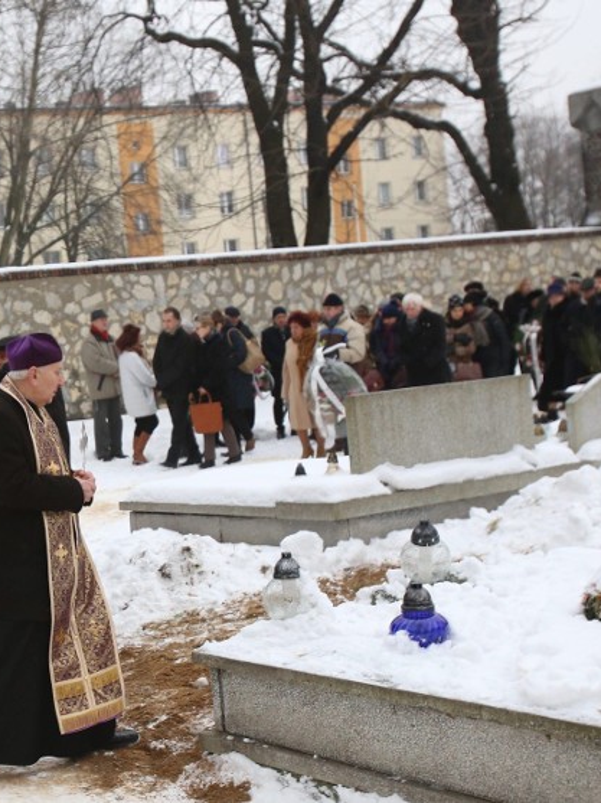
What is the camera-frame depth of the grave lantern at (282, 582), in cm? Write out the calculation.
Opposite edges: (282, 552), (286, 618)
Actual span across the view ≈ 28.5 cm
Span in the image = √((286 - 282)² + (618 - 552)²) = 66 px
Focal length ≈ 1390 px
Depth = focal length × actual span / span in the image = 1390 × 28.5 / 66 = 600.2 cm
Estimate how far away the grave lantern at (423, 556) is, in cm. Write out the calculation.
Opposite edges: (426, 520), (426, 584)
Actual span across the view ≈ 30.3 cm
Span in the image = 584 - 520 = 64 px
Depth = focal length × actual span / span in the image = 1390 × 30.3 / 64 = 658.1 cm
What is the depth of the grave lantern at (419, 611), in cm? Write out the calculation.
Opposite edges: (400, 606), (450, 629)
Actual span across the view ≈ 21.1 cm
Span in the image = √((450 - 400)² + (629 - 606)²) = 55 px
Depth = focal length × actual span / span in the image = 1390 × 21.1 / 55 = 533.3 cm
